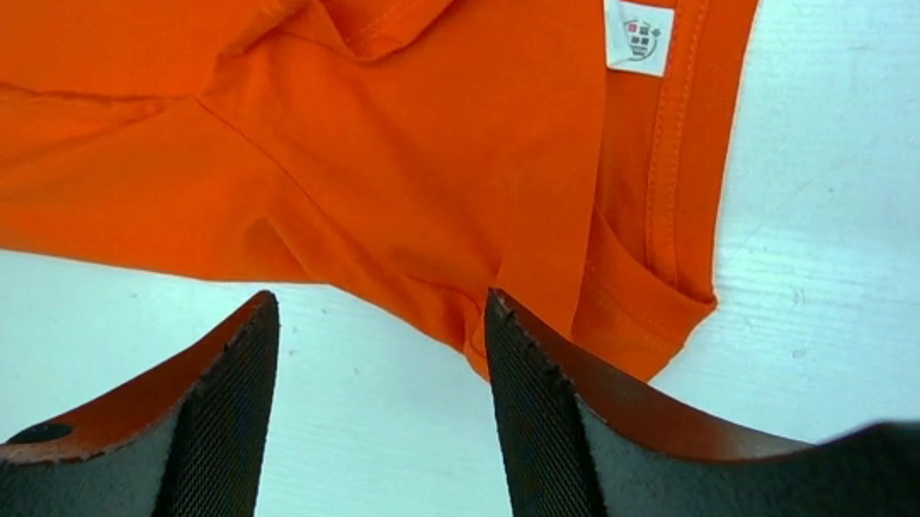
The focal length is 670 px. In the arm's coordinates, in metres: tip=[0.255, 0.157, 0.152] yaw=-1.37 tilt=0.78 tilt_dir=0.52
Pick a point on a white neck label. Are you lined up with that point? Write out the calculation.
White neck label: at (636, 33)
Where the gripper would land if lowered straight down: (483, 206)
Error right in the picture ~ 0.057 m
Error up in the picture ~ 0.069 m
Picture right, in the arm's axes = (cos(yaw), sin(yaw)) = (cos(-1.37), sin(-1.37)) = (0.199, -0.980)
Picture up, in the arm's axes = (-sin(yaw), cos(yaw)) = (0.980, 0.199)
Move = error right * picture right + error up * picture up = 0.057 * (0.199, -0.980) + 0.069 * (0.980, 0.199) = (0.079, -0.042) m
Goal = tip + move = (0.255, 0.157) + (0.079, -0.042) = (0.334, 0.115) m
Distance to move = sqrt(0.079**2 + (-0.042)**2) = 0.089 m
Lined up (within 0.02 m)? 0.089 >= 0.02, so no
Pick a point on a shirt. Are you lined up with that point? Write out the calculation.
Shirt: at (257, 12)
Where the gripper would land if lowered straight down: (483, 206)
Error right in the picture ~ -0.100 m
Error up in the picture ~ 0.082 m
Picture right, in the arm's axes = (cos(yaw), sin(yaw)) = (cos(-1.37), sin(-1.37)) = (0.199, -0.980)
Picture up, in the arm's axes = (-sin(yaw), cos(yaw)) = (0.980, 0.199)
Move = error right * picture right + error up * picture up = -0.100 * (0.199, -0.980) + 0.082 * (0.980, 0.199) = (0.060, 0.114) m
Goal = tip + move = (0.255, 0.157) + (0.060, 0.114) = (0.315, 0.271) m
Distance to move = sqrt(0.060**2 + 0.114**2) = 0.129 m
Lined up (within 0.02 m)? 0.129 >= 0.02, so no
